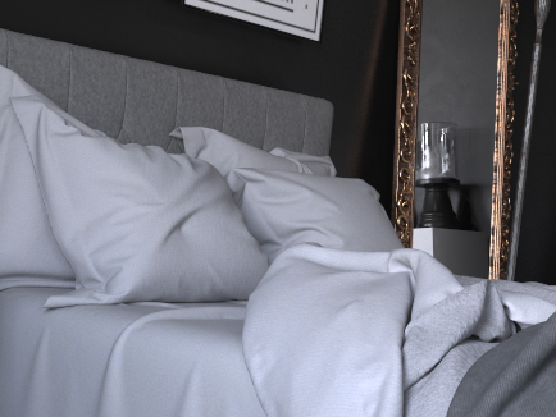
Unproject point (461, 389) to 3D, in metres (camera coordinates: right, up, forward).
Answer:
(0.33, -0.32, 2.01)

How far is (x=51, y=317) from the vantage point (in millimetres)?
2838

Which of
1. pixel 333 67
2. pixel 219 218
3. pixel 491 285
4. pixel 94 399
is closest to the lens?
pixel 491 285

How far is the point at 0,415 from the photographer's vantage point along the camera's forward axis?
9.61ft

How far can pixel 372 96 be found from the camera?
4955 mm

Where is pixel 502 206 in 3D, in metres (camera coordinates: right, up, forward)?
(1.12, 0.01, 5.62)

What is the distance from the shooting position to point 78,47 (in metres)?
3.54

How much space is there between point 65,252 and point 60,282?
0.14 meters

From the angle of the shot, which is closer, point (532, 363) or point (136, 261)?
point (532, 363)

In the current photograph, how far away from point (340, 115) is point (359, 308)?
2506mm

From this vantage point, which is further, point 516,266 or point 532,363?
point 516,266

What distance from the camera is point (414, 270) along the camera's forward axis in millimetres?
2590

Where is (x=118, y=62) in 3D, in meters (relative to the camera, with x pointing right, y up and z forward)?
(-0.51, 0.47, 3.65)

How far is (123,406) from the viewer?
2629 millimetres

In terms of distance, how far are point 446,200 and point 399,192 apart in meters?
0.40

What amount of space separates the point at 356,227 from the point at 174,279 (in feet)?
2.80

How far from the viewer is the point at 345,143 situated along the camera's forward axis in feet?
15.9

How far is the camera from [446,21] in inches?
206

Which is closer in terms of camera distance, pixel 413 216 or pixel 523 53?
pixel 413 216

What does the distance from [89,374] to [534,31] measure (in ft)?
13.0

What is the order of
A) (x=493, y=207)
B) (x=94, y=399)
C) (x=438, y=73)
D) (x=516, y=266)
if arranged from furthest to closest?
(x=516, y=266)
(x=493, y=207)
(x=438, y=73)
(x=94, y=399)

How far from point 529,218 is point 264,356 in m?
4.05

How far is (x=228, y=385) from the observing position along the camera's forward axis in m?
2.43
